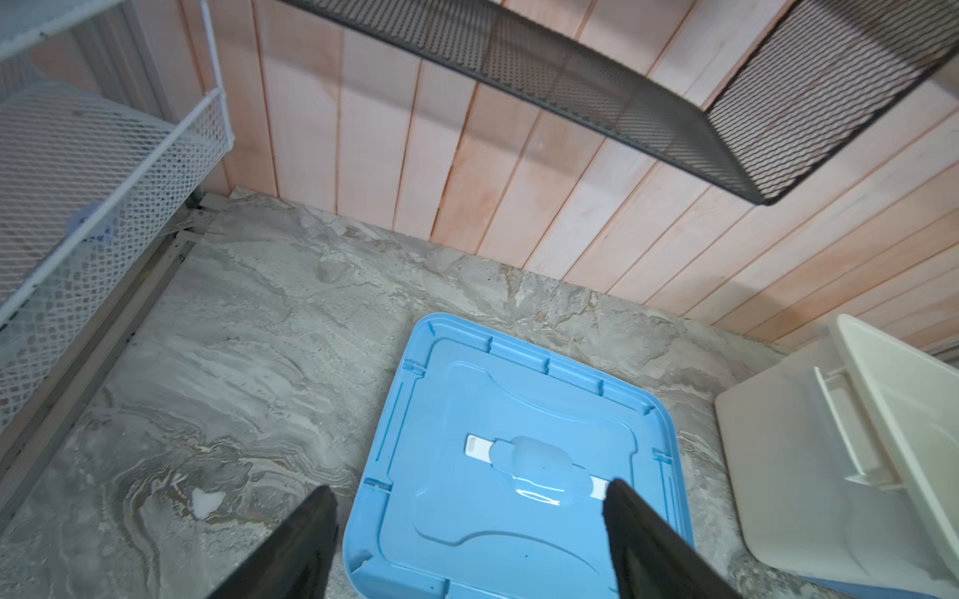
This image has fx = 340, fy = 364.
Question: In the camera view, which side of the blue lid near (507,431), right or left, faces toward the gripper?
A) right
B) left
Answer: B

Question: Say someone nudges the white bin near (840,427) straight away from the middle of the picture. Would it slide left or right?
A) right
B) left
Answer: A

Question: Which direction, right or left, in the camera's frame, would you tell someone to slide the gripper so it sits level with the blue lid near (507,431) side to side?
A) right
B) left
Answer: A

